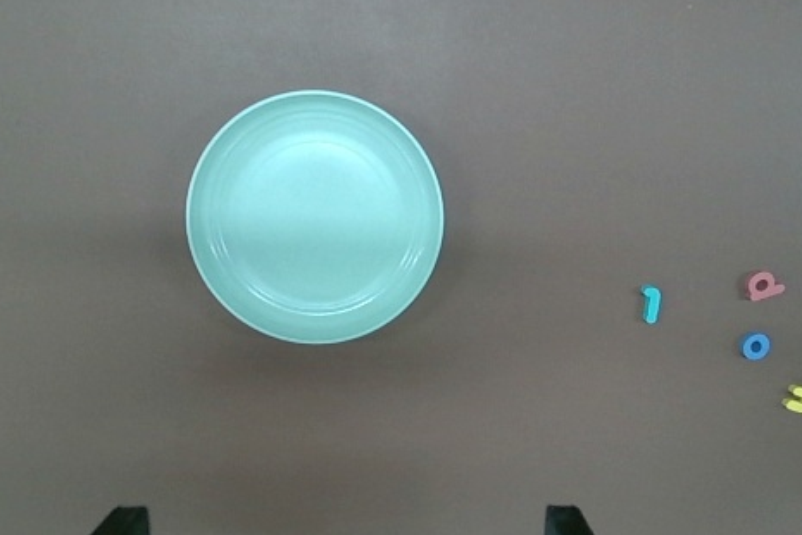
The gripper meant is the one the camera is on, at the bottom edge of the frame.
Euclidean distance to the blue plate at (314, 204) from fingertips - 0.389 m
